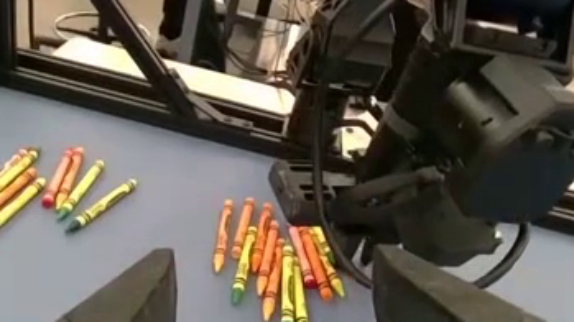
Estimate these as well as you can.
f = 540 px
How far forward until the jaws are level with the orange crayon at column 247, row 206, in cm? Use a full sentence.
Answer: In the pointing direction, the distance still to close between the jaws and the orange crayon at column 247, row 206 is 35.7 centimetres.
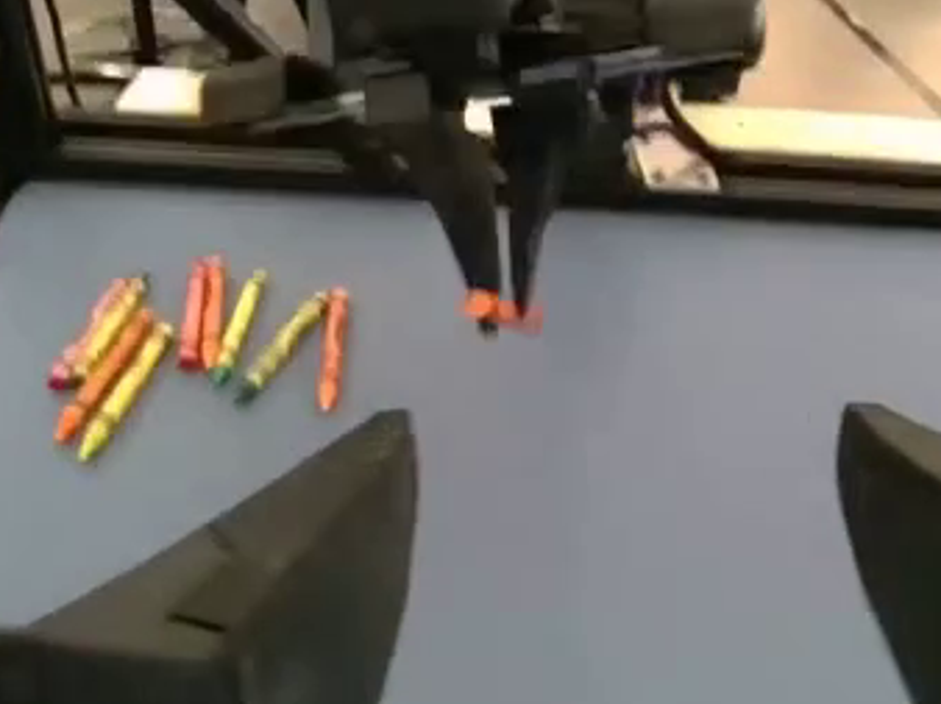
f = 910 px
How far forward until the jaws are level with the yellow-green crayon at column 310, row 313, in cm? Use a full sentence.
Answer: In the pointing direction, the distance still to close between the jaws and the yellow-green crayon at column 310, row 313 is 34.0 centimetres.
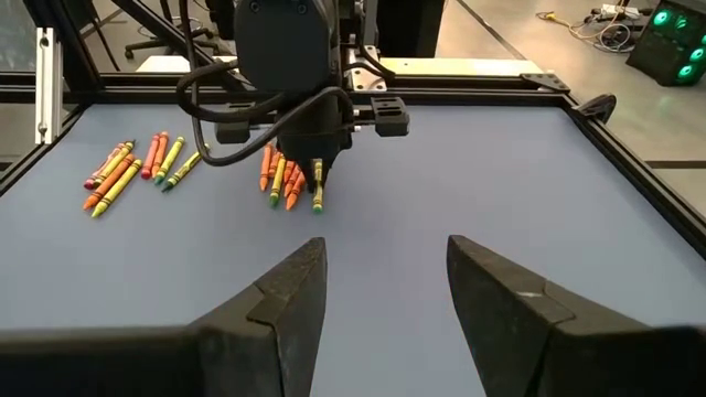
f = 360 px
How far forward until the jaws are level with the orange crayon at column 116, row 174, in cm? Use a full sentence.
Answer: In the pointing direction, the distance still to close between the jaws and the orange crayon at column 116, row 174 is 28.7 centimetres.
